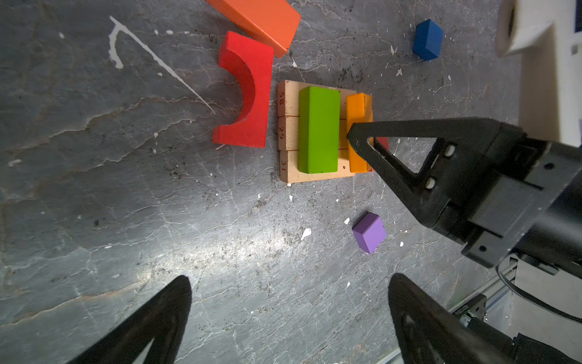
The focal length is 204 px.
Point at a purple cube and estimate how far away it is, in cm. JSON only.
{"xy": [368, 231], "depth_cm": 21.6}
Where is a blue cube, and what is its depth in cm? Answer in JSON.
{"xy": [428, 39], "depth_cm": 22.7}
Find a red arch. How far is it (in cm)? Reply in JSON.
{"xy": [249, 94], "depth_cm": 13.7}
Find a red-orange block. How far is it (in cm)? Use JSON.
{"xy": [261, 19], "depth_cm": 13.8}
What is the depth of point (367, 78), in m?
0.210
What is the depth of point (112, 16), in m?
0.114
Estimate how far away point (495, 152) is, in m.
0.106
